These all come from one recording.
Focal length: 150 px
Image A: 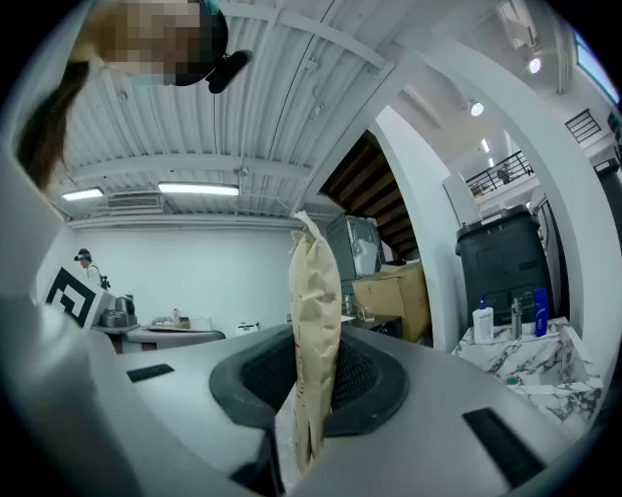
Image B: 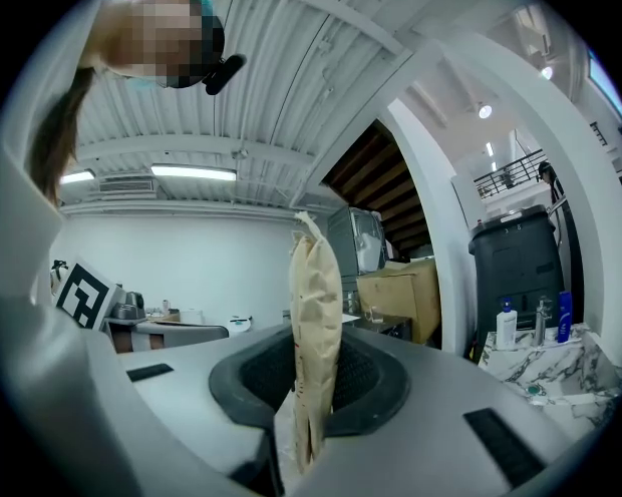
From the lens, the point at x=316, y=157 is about 1.88 metres away.
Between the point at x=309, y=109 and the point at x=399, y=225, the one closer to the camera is the point at x=309, y=109.
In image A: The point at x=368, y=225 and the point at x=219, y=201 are 2.82 metres apart.
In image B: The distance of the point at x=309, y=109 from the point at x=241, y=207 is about 2.01 metres.
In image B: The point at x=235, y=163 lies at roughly 2.02 metres from the camera.
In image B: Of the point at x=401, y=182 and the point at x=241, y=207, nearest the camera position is the point at x=401, y=182.
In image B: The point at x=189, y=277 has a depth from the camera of 2.33 metres.
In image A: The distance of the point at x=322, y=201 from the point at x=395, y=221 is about 1.43 metres.
